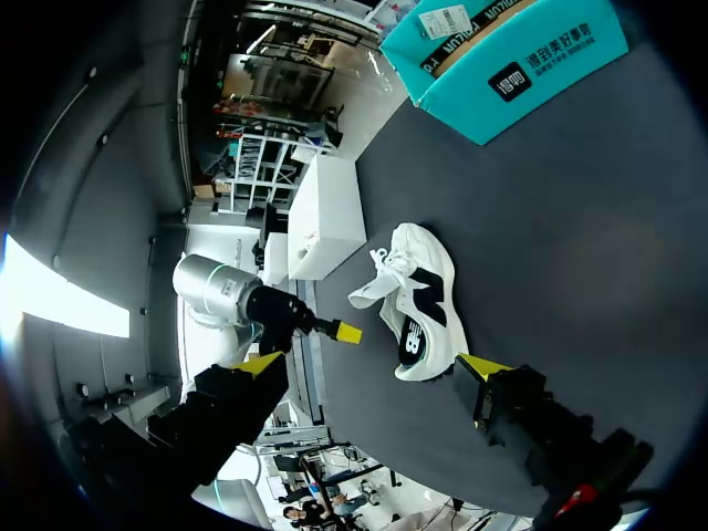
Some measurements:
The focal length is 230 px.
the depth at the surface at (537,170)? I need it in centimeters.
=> 24.7 centimeters
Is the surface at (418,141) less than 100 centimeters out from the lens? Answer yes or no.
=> yes
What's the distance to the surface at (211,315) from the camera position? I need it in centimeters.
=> 35.4 centimeters
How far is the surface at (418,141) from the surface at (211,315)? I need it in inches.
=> 22.4 inches
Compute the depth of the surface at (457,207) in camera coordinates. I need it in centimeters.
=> 38.2 centimeters
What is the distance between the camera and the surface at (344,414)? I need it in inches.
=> 29.9 inches
